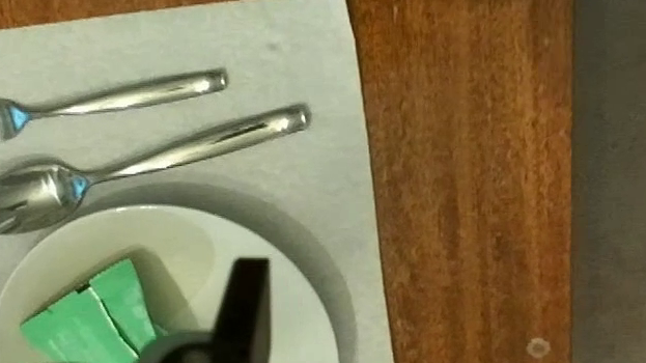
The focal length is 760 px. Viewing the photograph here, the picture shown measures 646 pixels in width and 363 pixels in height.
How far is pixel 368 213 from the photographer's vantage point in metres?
0.476

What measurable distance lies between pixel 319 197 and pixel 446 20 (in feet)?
0.428

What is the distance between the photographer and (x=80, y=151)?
0.469 metres

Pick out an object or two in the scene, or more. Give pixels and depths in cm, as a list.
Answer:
- table mat (302,54): 45.1 cm
- fork (116,101): 45.6 cm
- spoon (178,150): 46.3 cm
- white plate (197,233): 46.9 cm
- green packet (79,330): 47.2 cm

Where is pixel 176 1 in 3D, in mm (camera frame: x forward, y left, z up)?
(447, 85, 105)

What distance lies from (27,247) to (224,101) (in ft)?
0.522

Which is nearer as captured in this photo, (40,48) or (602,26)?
(40,48)

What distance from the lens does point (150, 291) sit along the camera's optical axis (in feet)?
1.585

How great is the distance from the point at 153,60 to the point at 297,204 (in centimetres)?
12.2

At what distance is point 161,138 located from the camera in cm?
46.5

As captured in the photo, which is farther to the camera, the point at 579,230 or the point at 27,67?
the point at 579,230

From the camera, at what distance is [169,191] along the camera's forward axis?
47.3cm

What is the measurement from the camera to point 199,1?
447 millimetres

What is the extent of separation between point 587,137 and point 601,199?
109 millimetres

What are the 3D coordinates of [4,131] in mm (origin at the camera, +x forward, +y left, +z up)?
(465, 193, 30)

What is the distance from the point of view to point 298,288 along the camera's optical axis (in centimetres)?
47.1

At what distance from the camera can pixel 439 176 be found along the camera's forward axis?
47.0 cm

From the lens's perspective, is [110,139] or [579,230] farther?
[579,230]
